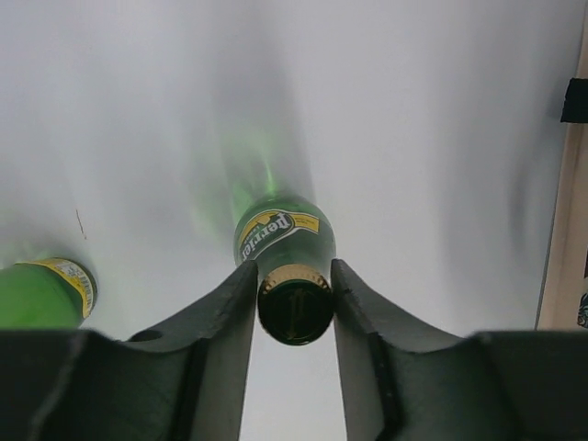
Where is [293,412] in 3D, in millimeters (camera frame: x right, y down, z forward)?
(-3, 179, 335)

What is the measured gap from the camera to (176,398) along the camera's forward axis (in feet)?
0.188

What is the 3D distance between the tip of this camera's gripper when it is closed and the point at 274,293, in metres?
0.025

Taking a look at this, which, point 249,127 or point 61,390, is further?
point 249,127

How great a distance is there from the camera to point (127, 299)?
0.307 meters

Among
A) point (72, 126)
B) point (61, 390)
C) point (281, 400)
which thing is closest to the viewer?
point (61, 390)

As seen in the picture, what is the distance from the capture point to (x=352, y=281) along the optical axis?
0.378 feet

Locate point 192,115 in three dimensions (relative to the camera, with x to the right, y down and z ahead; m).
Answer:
(-0.085, -0.087, 0.290)

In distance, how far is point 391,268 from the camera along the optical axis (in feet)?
1.056

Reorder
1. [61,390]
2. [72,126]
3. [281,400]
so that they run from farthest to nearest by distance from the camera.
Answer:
[281,400]
[72,126]
[61,390]

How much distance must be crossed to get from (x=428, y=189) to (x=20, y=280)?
12.37 inches

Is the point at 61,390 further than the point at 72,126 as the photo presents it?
No

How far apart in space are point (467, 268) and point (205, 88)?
278 mm

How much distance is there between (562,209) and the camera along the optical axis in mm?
321

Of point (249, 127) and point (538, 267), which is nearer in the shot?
point (249, 127)

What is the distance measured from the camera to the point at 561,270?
1.073 feet

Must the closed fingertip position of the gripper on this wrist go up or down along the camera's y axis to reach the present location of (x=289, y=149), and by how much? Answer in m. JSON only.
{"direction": "up", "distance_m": 0.079}

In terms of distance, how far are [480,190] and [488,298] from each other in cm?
10.2

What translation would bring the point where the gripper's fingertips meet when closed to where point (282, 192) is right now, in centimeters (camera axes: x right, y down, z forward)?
(-1.1, -4.4, 15.5)

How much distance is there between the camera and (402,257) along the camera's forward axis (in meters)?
0.321

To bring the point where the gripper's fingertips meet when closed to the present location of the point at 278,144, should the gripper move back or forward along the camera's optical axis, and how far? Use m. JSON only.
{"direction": "forward", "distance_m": 0.149}

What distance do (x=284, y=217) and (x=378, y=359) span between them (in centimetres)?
13.9

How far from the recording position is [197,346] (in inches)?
2.57

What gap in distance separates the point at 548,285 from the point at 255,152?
295mm

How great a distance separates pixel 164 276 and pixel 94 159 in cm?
11.1

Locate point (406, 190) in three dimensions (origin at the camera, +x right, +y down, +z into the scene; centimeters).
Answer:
(9.5, -2.8, 31.3)

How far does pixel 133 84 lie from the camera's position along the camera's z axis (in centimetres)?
28.3
